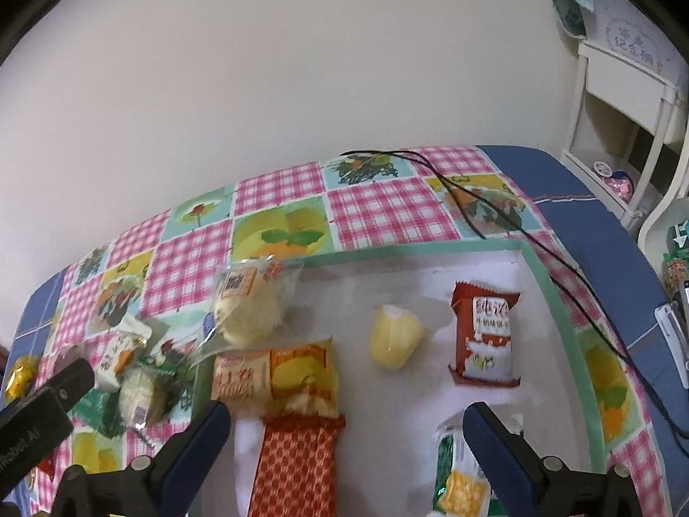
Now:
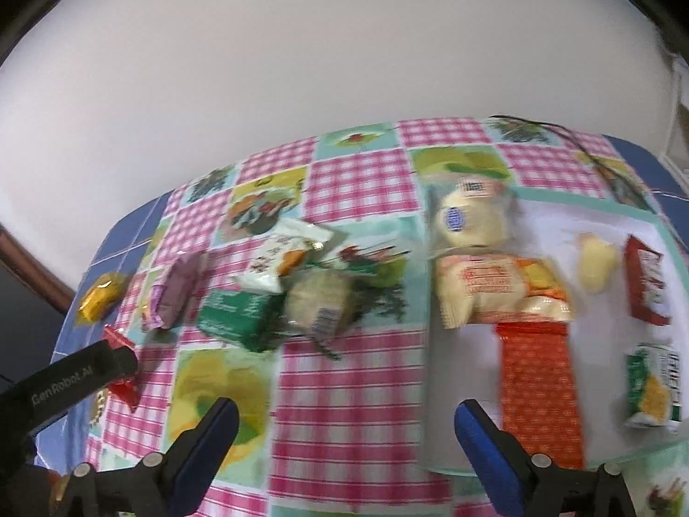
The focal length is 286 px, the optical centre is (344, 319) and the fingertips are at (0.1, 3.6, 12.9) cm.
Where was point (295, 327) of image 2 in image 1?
[125, 421]
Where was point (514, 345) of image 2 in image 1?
[272, 443]
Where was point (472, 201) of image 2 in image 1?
[226, 303]
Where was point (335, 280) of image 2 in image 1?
[145, 380]
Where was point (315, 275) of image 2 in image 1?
[135, 375]
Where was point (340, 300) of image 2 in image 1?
[148, 399]
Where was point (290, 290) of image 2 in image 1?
[121, 388]
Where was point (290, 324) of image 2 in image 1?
[122, 418]
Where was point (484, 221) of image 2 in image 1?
[235, 323]
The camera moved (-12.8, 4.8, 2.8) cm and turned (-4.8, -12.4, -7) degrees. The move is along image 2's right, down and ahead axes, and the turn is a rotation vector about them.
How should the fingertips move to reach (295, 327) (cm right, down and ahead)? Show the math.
Match in image 1: (125, 421)
Lens distortion: too large to triangulate
Depth ≈ 21.2 cm
Right of the camera = (x − centre x) × depth / focal length = (295 − 344) × 21.2 / 286 = -3.6 cm
Down from the camera = (y − centre y) × depth / focal length = (327 − 319) × 21.2 / 286 = 0.6 cm
Offset = (right, down, depth) − fingertips = (-3.6, 0.6, 21.2) − (0.1, 3.6, 12.9) = (-3.7, -3.0, 8.3) cm
Between the fingers? no
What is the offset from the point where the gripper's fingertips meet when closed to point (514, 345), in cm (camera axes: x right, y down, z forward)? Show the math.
Match in image 1: (272, 443)
Lens distortion: too large to triangulate
Depth ≈ 16.2 cm
Right of the camera ≈ 11.1 cm
Down from the camera ≈ 1.7 cm
Offset = (right, down, depth) − fingertips = (11.1, 1.7, 16.2) − (0.1, 3.6, 12.9) = (11.0, -1.9, 3.3) cm
Between the fingers? no
